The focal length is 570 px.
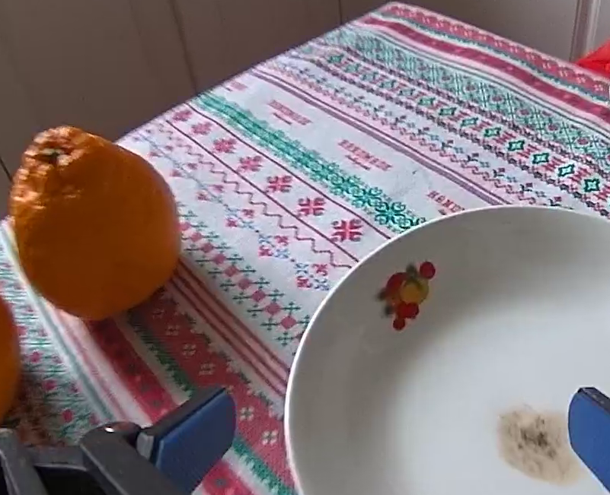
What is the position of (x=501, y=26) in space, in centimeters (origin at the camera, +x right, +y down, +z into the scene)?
(32.3, -38.3, 87.5)

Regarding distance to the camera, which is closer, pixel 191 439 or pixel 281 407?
pixel 191 439

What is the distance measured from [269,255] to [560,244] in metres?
0.139

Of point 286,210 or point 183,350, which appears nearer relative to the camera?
point 183,350

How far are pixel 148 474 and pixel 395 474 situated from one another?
0.440 ft

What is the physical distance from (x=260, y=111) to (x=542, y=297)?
227 millimetres

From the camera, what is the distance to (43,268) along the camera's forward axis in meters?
0.228

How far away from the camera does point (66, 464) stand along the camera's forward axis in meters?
0.091

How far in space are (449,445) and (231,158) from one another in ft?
0.712

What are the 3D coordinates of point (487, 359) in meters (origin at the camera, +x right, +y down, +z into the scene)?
(0.075, 0.047, 0.224)

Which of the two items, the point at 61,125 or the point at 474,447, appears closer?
the point at 474,447

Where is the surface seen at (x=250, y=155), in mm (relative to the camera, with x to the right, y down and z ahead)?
(-34, -56, 344)

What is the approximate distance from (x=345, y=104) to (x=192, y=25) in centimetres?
69.2

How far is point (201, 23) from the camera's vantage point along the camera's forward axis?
953 millimetres

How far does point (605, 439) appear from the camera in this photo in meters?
0.110

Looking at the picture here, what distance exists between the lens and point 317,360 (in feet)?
0.669

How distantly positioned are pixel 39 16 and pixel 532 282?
0.807 metres

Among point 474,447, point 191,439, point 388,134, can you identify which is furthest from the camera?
point 388,134

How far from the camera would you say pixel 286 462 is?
0.207 m

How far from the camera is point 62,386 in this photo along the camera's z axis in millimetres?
246

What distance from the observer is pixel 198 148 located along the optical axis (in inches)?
13.99

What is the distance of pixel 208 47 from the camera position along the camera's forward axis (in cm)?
99.2

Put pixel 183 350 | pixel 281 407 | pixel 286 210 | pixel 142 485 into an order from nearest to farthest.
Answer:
pixel 142 485 < pixel 281 407 < pixel 183 350 < pixel 286 210
